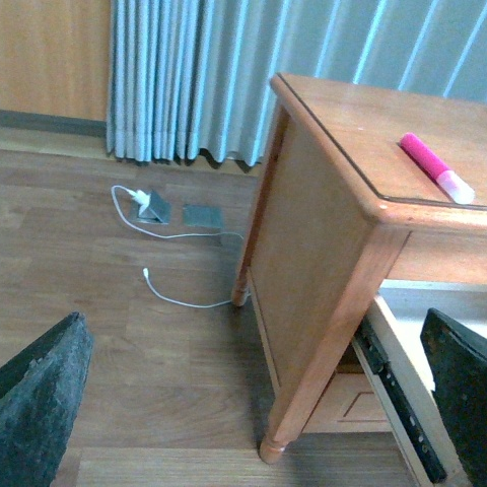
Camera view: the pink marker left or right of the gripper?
Confirmed: right.

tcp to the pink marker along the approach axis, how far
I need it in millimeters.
Still 288 millimetres.

